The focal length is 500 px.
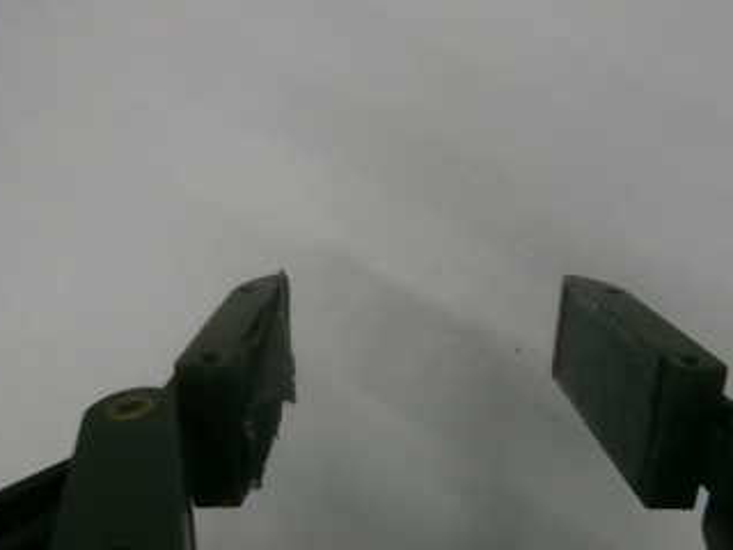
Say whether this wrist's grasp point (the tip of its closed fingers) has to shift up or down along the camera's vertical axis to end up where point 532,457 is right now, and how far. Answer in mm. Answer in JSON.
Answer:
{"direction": "down", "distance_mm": 40}

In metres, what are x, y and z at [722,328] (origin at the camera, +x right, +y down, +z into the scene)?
(0.095, 0.014, 0.130)

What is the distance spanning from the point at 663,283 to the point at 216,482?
12.4cm

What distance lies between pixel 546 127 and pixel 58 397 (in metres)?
0.16

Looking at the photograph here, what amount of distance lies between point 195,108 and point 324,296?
0.239 ft

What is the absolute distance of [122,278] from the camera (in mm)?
144

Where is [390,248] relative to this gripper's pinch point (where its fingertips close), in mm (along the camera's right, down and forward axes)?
(-4, -14, 29)

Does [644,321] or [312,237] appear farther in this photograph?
[312,237]

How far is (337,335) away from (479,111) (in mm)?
79

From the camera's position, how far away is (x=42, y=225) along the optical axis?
0.490 feet

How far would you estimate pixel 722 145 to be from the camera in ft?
0.47

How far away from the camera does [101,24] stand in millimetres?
165

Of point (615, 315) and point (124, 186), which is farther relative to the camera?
point (124, 186)

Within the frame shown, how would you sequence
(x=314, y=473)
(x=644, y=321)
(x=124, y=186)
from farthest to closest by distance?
(x=124, y=186) → (x=314, y=473) → (x=644, y=321)

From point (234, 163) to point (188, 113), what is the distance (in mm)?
23

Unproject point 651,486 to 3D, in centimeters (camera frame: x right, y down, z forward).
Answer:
(4.2, 3.1, 7.2)

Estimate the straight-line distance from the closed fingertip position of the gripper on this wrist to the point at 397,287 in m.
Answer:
0.03

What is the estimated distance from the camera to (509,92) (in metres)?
0.15

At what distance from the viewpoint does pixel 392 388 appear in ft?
0.43

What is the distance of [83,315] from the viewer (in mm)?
142

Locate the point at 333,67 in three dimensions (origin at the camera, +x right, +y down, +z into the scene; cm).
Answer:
(-1.0, -6.5, 15.6)

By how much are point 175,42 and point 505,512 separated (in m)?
0.17

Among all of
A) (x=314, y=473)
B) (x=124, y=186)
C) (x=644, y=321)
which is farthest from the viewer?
(x=124, y=186)

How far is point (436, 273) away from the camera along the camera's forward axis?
0.14 metres

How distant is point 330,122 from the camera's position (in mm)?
151

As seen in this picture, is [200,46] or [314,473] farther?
[200,46]

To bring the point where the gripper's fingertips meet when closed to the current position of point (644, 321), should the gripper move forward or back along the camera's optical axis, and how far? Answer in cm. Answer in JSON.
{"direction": "back", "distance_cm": 3.4}
